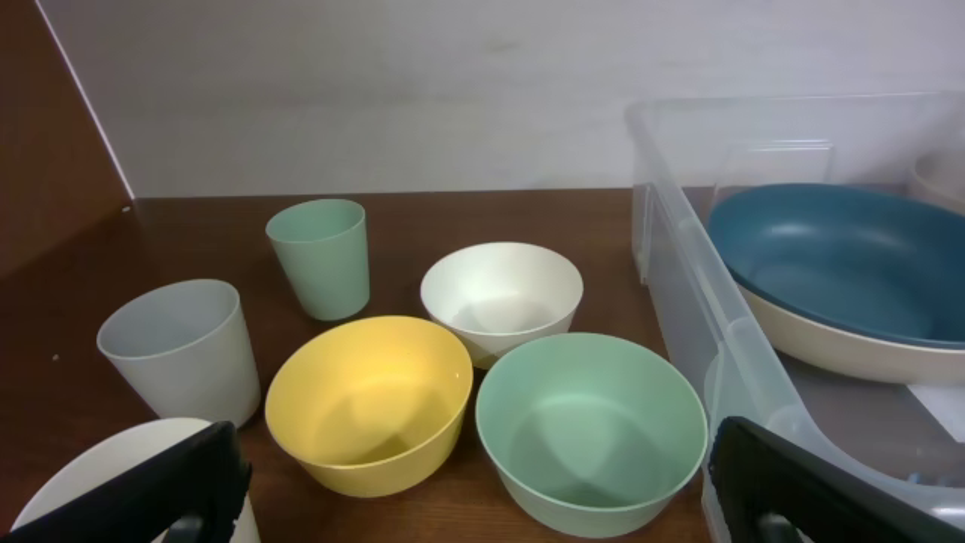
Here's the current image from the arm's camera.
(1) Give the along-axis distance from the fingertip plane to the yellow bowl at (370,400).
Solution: 17.2 cm.
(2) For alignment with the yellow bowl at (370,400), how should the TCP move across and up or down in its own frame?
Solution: 7.3 cm left, 13.8 cm down.
